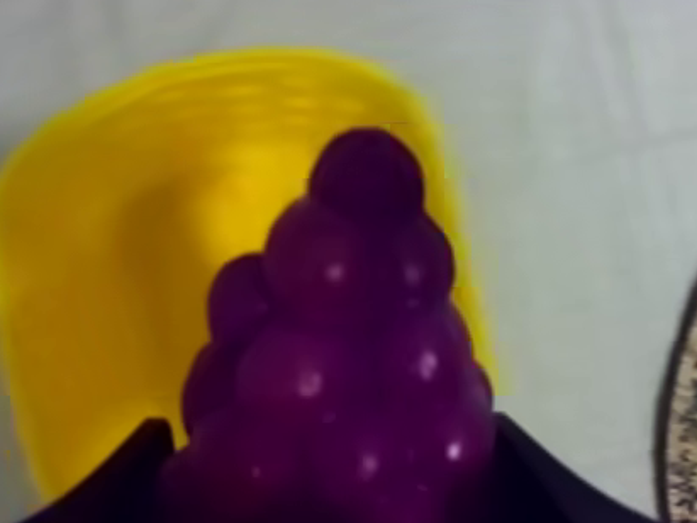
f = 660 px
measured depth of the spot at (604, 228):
35.0 centimeters
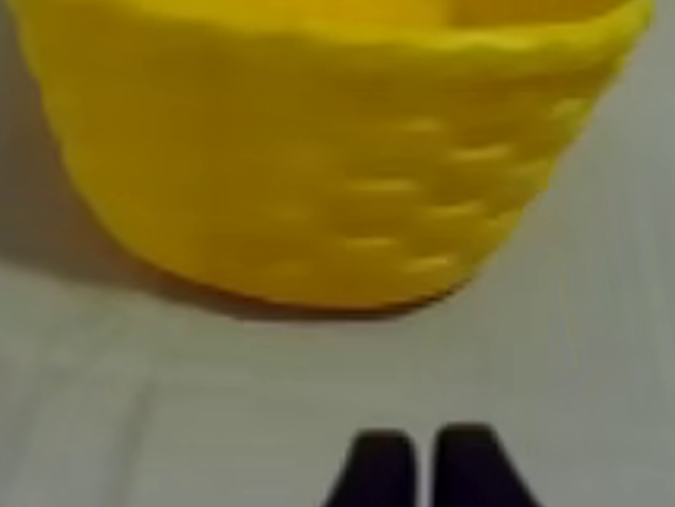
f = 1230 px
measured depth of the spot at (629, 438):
36.6 centimeters
